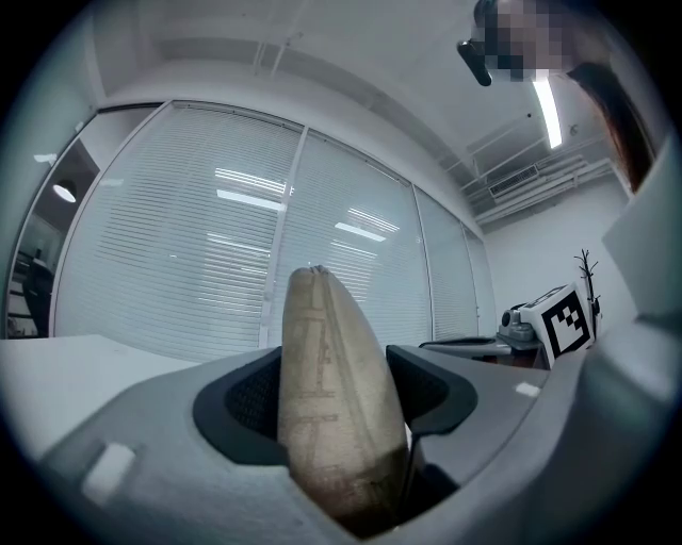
Next, the distance between point 416,270 and point 358,160. (Unit: millimeters) Digits only.
1007
dist point 204,280 to point 229,275? (Unit: millimeters) Digits only.
103
Which is at less depth: point 471,295 or point 229,275?
point 229,275
Find the real distance, not the image one, between point 222,339 and point 444,325. (Unit: millimeters) Digits only.
1479
How far does point 358,160 lie from the point of view of this shot? (Unit: millimeters) Digits only.
1185
Which is farther from the spot the photo was taken from, point 204,280 or point 444,325?
point 444,325
